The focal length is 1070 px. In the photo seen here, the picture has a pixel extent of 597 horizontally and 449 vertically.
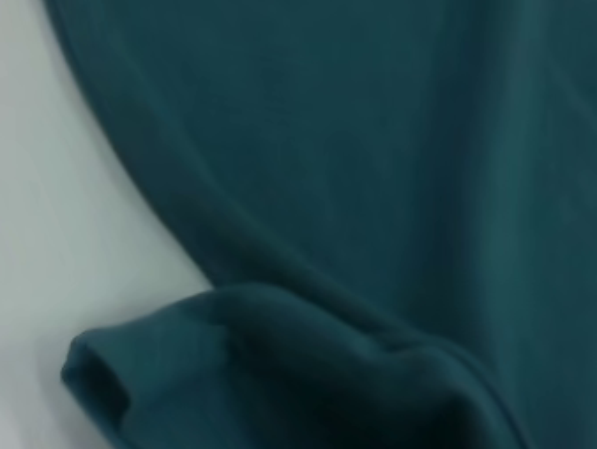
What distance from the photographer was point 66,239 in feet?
0.812

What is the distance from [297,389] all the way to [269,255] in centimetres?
3.7

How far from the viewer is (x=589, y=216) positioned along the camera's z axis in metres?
0.323

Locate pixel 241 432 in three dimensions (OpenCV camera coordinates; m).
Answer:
(-0.012, 0.045, 0.234)

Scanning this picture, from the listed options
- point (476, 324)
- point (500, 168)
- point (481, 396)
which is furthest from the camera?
point (500, 168)

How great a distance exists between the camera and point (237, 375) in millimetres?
243

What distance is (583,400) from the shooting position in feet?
0.894

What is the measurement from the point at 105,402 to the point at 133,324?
20 millimetres

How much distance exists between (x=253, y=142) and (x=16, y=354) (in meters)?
0.096

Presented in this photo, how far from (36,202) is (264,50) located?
96mm

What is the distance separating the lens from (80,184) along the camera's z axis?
26.0 cm

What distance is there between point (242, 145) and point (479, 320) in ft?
0.249

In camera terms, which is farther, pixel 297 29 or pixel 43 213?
pixel 297 29

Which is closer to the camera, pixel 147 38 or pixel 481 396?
pixel 481 396

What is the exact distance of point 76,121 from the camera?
0.897 ft

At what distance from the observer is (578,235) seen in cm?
31.6

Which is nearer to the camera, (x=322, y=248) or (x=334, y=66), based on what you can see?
(x=322, y=248)

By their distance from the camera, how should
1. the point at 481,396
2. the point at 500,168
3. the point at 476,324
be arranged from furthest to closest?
the point at 500,168 → the point at 476,324 → the point at 481,396

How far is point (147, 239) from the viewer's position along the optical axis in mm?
257

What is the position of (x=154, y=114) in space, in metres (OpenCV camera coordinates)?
(-0.038, -0.029, 0.283)

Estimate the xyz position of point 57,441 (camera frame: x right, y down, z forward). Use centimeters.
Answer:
(-4.9, 4.4, 21.4)

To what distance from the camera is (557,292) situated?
29.6 centimetres

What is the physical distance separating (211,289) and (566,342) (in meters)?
0.094
